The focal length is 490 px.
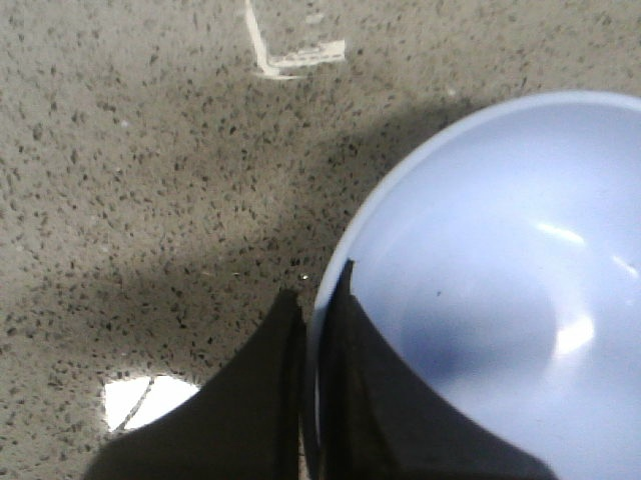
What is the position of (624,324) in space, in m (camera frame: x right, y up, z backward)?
(0.097, -0.034, -0.159)

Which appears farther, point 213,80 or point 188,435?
point 213,80

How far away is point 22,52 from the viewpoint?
0.17 meters

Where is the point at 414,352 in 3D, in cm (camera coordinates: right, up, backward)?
(3.0, -4.3, -15.8)

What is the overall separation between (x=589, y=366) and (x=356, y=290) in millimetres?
83

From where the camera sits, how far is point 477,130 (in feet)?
0.42

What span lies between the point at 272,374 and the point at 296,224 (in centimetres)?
9.1

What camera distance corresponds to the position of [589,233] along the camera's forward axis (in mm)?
158

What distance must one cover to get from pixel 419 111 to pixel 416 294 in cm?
6.5

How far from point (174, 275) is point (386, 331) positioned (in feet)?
0.23

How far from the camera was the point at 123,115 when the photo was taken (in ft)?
0.55

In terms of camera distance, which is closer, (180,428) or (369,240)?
(180,428)

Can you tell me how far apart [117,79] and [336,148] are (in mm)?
78

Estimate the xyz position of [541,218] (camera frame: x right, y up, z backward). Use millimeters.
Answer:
(70, 0, -158)

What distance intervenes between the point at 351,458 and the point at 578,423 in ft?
0.41

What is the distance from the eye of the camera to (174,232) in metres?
0.16

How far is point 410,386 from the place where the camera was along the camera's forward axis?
0.08 metres

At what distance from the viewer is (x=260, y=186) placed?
0.17m

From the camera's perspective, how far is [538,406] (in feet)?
0.53

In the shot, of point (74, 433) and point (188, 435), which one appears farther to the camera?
point (74, 433)

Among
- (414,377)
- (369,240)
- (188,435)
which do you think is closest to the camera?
(188,435)

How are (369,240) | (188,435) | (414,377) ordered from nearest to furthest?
(188,435)
(414,377)
(369,240)

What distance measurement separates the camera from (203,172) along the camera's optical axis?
167 millimetres
